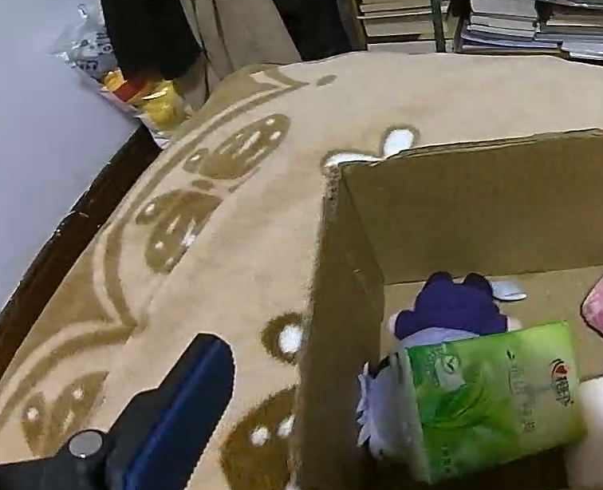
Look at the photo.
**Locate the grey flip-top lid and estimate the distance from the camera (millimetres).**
grey flip-top lid not visible

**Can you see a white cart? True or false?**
false

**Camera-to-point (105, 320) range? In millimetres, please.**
384 mm

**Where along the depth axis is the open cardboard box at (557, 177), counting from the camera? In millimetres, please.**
203 mm

